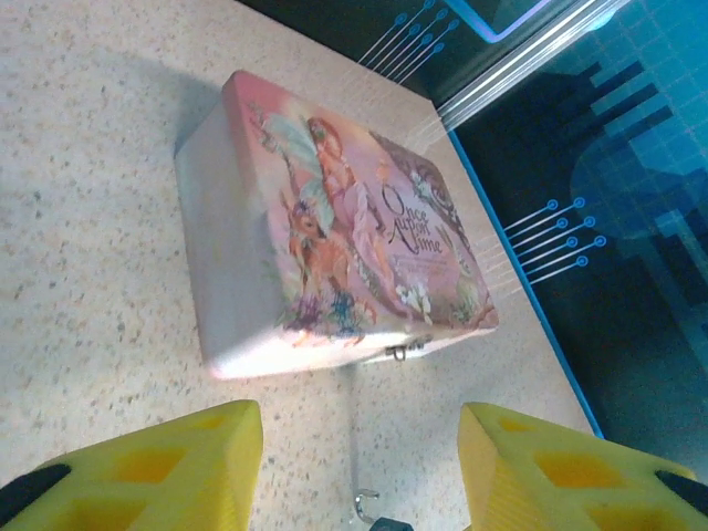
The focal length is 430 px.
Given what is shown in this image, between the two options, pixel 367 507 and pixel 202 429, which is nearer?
pixel 202 429

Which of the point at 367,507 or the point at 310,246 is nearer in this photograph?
the point at 310,246

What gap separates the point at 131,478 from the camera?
68mm

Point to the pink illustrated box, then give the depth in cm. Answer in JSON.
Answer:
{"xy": [343, 221], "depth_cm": 27.4}

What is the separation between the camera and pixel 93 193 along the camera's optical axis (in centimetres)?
25.5

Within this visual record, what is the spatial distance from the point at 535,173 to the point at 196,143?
2.163 feet

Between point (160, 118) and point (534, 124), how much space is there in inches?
26.41

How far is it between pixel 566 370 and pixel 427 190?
1.675 feet

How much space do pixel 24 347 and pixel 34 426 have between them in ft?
0.12

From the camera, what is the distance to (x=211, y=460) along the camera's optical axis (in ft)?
0.22

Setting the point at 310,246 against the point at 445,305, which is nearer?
the point at 310,246

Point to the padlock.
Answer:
(382, 522)

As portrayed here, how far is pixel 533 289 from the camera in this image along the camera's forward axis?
2.569 feet

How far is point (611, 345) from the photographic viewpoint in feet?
2.32

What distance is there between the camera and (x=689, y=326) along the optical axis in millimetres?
641

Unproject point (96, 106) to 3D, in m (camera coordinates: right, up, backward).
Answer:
(-0.171, 0.105, -0.283)

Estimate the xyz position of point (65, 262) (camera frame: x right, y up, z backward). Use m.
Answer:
(-0.154, 0.001, -0.227)

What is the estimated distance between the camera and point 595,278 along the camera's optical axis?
28.31 inches

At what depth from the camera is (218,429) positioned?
0.08m
